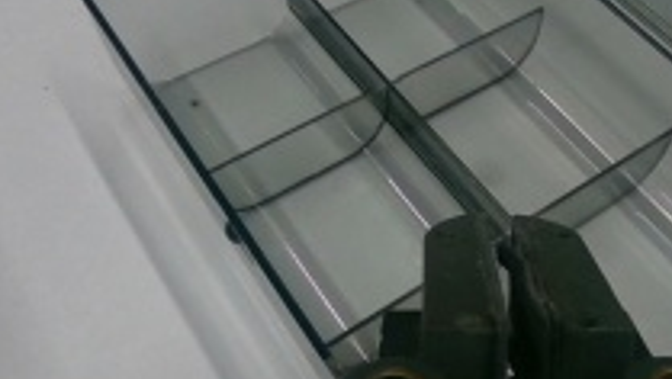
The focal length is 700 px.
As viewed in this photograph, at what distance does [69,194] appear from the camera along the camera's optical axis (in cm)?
22.3

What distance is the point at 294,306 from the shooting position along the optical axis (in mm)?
187

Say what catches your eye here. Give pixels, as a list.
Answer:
- box [239,220]

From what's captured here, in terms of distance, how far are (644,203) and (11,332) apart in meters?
0.181

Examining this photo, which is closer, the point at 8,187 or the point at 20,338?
the point at 20,338

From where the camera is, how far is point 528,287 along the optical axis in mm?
84

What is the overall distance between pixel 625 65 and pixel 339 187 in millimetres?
92

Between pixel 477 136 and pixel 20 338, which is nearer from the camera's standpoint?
pixel 20 338

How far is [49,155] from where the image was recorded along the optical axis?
0.231 metres

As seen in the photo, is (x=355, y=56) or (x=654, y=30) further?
(x=355, y=56)

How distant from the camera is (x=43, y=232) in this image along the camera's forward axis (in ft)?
0.707

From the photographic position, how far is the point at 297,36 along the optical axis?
249 mm

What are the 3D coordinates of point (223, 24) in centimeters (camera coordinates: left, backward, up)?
(3.5, -23.7, 5.3)

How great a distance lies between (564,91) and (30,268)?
0.551 feet

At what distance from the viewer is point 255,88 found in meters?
0.239

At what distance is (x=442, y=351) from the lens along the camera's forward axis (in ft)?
0.248

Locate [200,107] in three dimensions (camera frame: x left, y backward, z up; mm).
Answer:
(42, -237, 26)

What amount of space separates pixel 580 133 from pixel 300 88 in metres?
0.092
